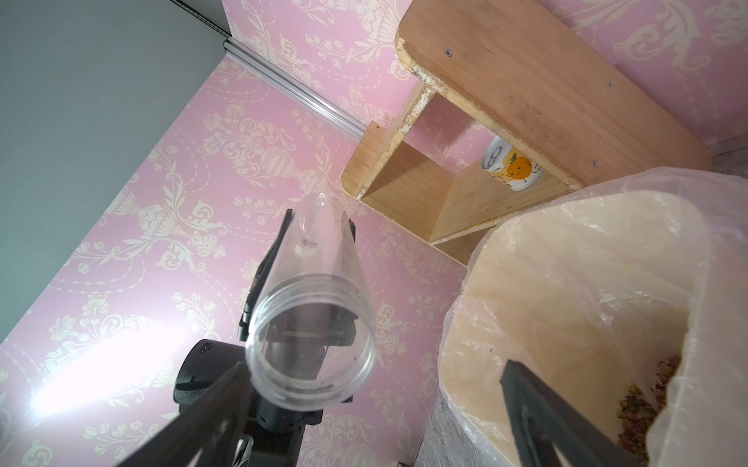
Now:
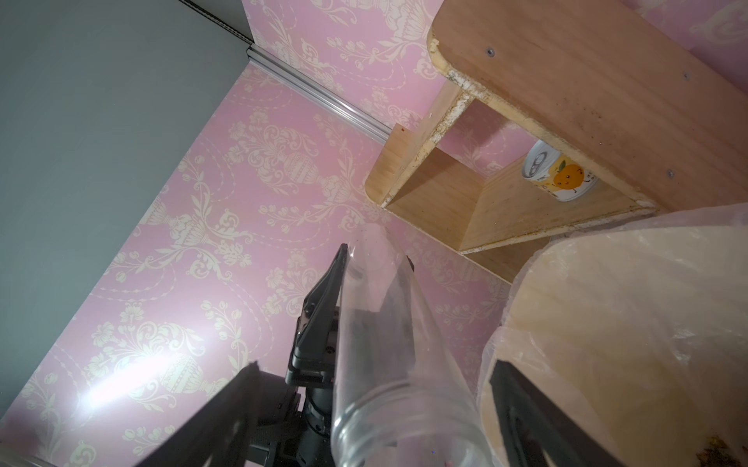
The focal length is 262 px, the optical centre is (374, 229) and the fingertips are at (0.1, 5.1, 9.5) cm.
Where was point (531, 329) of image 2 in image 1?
[484, 296]
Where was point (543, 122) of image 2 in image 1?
[492, 115]
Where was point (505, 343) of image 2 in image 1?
[462, 309]
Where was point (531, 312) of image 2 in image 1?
[485, 283]
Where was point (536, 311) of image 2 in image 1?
[490, 282]
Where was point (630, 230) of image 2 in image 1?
[558, 204]
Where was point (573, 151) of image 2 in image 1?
[517, 141]
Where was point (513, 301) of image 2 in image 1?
[470, 273]
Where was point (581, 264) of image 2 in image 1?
[525, 239]
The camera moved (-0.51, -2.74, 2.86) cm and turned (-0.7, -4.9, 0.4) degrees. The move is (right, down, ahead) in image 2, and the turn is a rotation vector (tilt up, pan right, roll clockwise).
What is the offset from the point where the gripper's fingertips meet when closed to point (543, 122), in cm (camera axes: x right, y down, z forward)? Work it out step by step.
Same point in image 1: (492, 115)
Lens distortion: small
Corrected for the turn = (492, 115) rotated by (0.7, 4.9, -0.4) degrees = (520, 105)
Disparity in x = 520 - 543 = -23 px
Pixels from centre = 520 - 374 = 146 px
Depth = (focal length × move right - pixels from centre × move ahead) / disparity = (262 × (-0.51) - 146 × 2.86) / (-23) = (-133.62 - 417.56) / (-23) = -551.18 / (-23) = 24.0 cm
Right of the camera ≈ 15.5 cm
Down from the camera ≈ -9.1 cm
From the fingertips = (right, down, depth) - fingertips = (15.5, -9.1, 24.0) - (0.1, 5.1, 9.5) = (15.4, -14.2, 14.5) cm
Between the fingers? no
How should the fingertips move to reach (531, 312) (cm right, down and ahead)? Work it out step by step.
Same point in image 1: (485, 283)
Lens distortion: small
Corrected for the turn = (485, 283) rotated by (0.7, 4.9, -0.4) degrees = (513, 281)
Disparity in y = 281 - 312 = -31 px
Pixels from centre = 281 - 229 = 52 px
Depth = (focal length × move down - pixels from centre × move ahead) / disparity = (262 × (-2.74) - 52 × 2.86) / (-31) = (-717.88 - 148.72) / (-31) = -866.6 / (-31) = 28.0 cm
Right of the camera ≈ 16.8 cm
Down from the camera ≈ 8.3 cm
From the fingertips = (right, down, depth) - fingertips = (16.8, 8.3, 28.0) - (0.1, 5.1, 9.5) = (16.7, 3.2, 18.5) cm
Between the fingers? no
